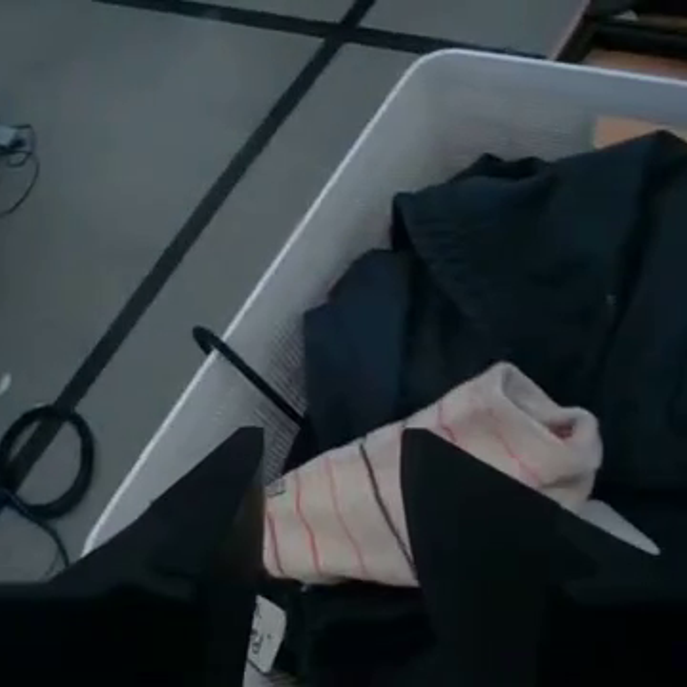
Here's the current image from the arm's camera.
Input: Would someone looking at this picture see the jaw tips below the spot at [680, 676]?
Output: no
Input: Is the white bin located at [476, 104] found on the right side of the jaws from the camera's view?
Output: yes
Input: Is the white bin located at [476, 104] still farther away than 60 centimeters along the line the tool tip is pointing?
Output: no
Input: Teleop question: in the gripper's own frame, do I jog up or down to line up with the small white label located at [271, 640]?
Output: down
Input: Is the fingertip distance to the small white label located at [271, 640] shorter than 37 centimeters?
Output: yes
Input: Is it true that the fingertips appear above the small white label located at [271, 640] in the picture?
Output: yes
